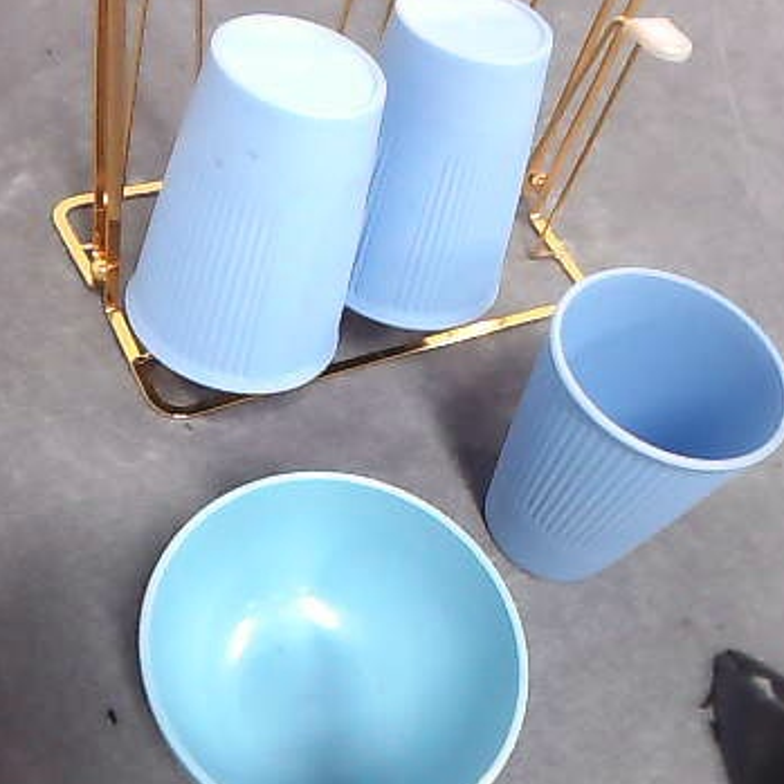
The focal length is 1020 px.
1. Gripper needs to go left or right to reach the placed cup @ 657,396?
right
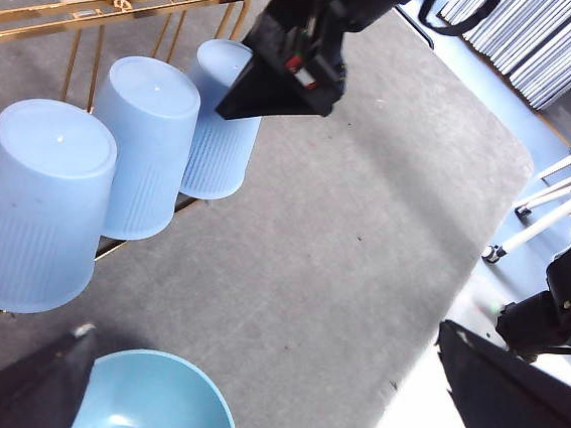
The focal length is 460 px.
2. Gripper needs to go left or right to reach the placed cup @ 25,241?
left
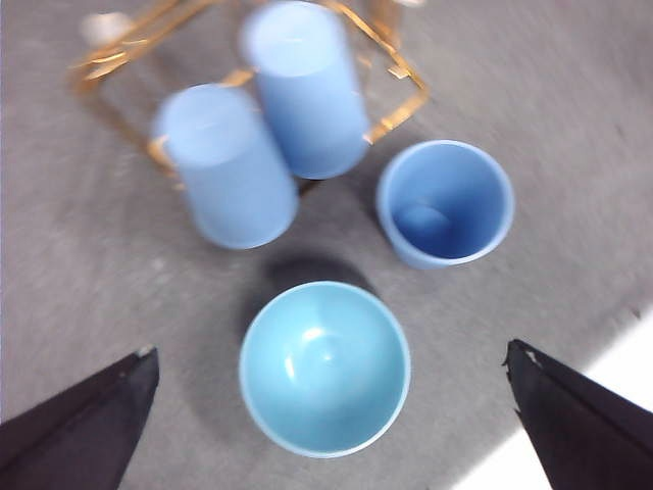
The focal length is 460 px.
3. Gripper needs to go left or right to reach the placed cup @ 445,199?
right
